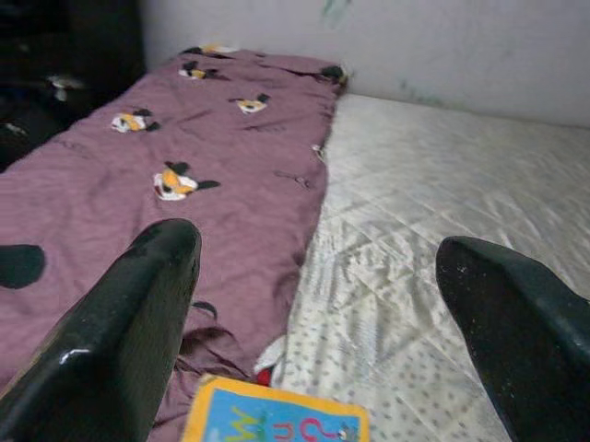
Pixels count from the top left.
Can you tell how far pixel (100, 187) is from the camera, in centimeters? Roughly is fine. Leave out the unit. 71
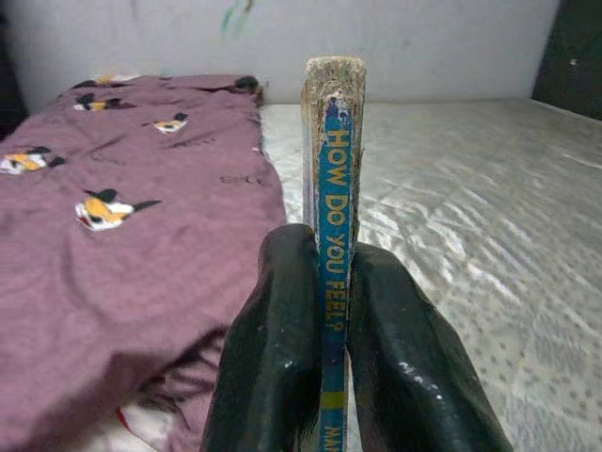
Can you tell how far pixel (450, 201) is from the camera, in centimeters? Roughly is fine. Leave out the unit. 72
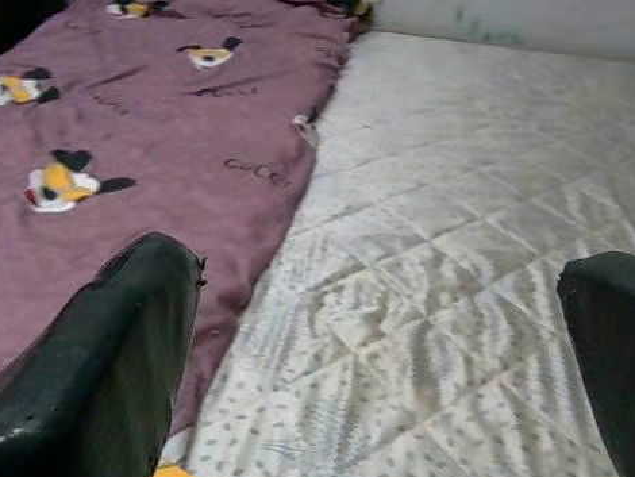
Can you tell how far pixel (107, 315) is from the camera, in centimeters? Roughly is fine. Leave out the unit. 7
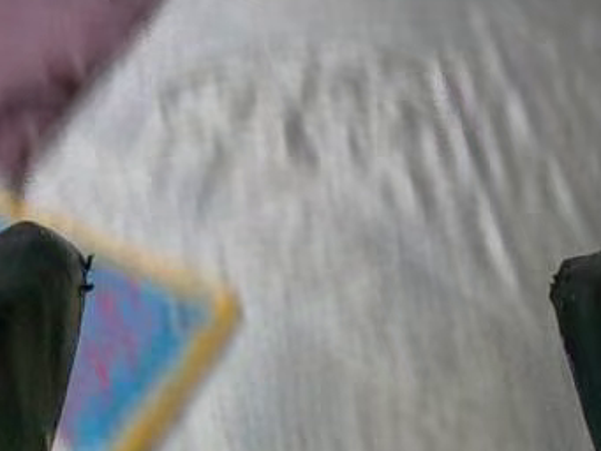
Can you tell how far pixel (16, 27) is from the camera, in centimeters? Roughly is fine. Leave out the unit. 68
